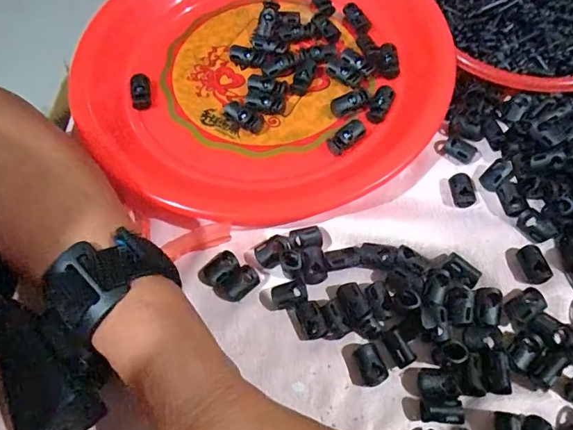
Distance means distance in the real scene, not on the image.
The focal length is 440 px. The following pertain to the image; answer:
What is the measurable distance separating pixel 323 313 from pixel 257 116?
0.140 meters

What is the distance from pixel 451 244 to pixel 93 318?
191 mm

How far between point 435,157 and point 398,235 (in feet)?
0.220

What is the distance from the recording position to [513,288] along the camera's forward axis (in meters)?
0.243

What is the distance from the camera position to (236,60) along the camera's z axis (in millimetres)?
323

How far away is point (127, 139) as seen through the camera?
0.297m

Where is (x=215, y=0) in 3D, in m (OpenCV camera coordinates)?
(-0.059, -0.177, 0.357)

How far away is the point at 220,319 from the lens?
0.253m

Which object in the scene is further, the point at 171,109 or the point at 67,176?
the point at 171,109

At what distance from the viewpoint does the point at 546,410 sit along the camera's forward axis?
0.219m

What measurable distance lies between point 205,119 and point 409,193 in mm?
147

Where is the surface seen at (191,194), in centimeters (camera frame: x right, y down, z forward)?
(-5.9, -1.3, 27.6)

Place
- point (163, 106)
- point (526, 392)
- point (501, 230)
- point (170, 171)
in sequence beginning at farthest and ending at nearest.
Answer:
point (163, 106) > point (170, 171) > point (501, 230) > point (526, 392)

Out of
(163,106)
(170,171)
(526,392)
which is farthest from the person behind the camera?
(163,106)

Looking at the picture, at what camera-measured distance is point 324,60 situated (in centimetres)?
31.6

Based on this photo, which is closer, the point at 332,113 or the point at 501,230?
the point at 501,230

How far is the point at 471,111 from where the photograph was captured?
0.294m

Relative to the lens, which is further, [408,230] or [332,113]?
[332,113]

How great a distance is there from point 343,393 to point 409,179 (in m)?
0.135

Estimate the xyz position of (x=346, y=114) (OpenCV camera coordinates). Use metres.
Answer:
(0.041, -0.070, 0.301)

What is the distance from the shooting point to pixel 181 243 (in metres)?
0.271

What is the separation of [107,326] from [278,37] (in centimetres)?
23.5

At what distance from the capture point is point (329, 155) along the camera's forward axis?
0.289 meters
